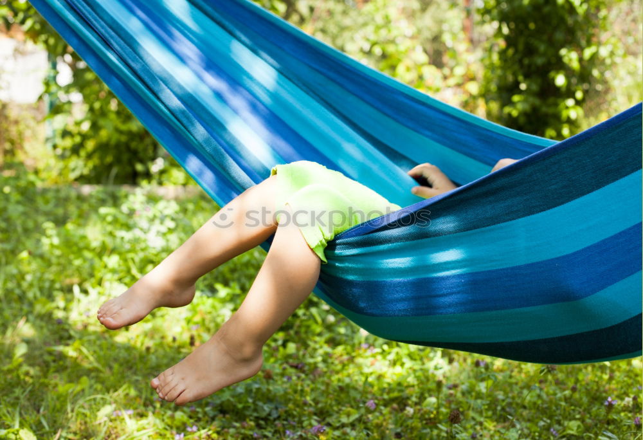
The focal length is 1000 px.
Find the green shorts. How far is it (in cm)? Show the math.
Location: (324, 201)
Edges: (278, 190), (400, 208)
Size in pixels = sqrt((400 - 278)^2 + (208 - 190)^2) = 123 px
True size ≈ 18.0 cm
Distance = focal length * true size / size in pixels = 1000 * 18.0 / 123 = 146.3 cm
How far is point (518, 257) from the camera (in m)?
1.338
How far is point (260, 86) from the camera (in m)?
1.684
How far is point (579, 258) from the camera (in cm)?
131.2
